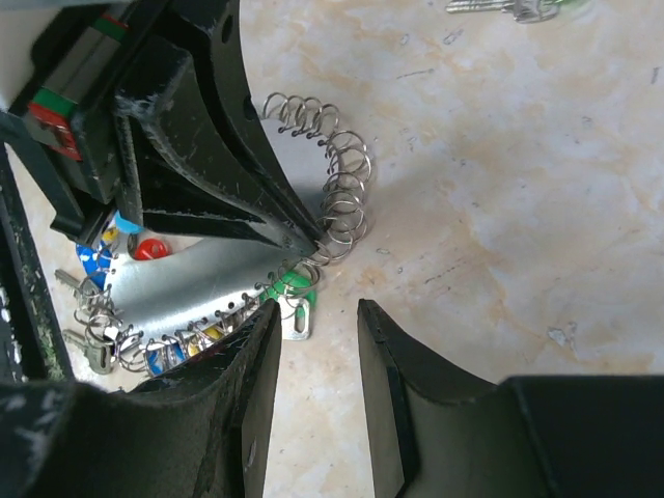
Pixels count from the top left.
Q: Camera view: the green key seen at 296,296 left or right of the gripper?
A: Left
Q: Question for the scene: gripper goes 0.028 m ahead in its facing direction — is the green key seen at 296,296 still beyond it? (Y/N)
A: Y
